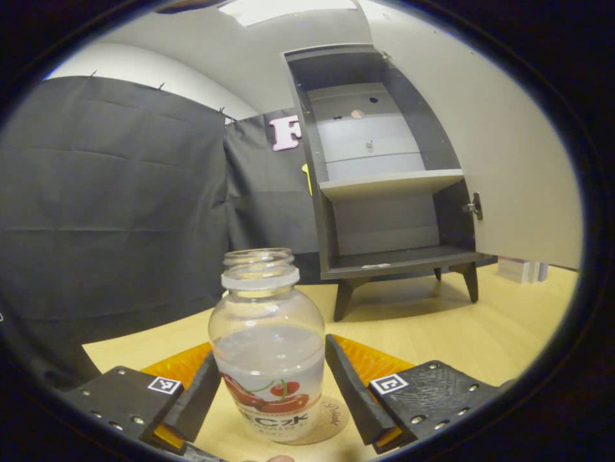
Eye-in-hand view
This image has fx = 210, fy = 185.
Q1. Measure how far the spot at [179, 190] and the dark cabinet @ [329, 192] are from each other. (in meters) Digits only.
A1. 0.900

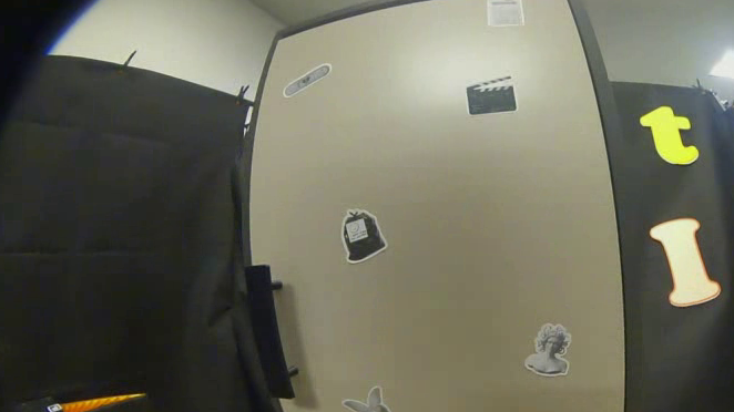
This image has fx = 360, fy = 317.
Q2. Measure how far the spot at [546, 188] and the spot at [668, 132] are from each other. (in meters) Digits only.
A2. 1.132

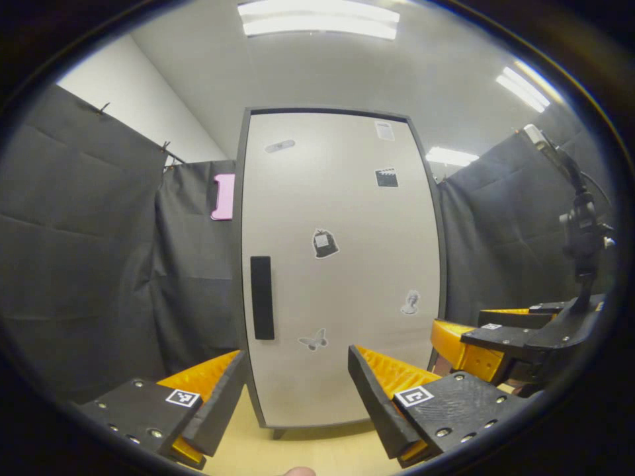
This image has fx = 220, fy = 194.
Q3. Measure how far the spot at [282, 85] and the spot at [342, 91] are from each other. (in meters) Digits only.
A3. 0.640

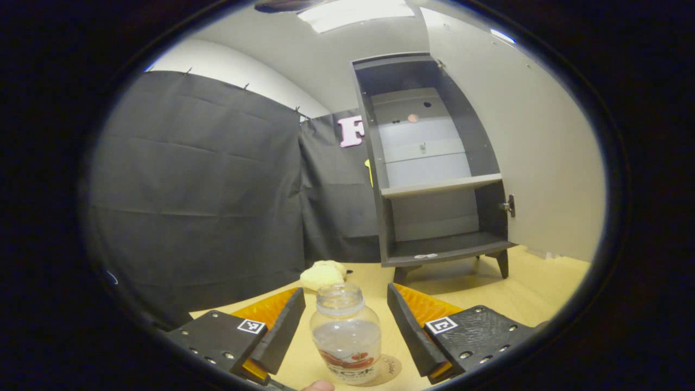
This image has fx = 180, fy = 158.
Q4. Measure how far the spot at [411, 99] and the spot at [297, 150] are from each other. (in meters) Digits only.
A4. 1.039

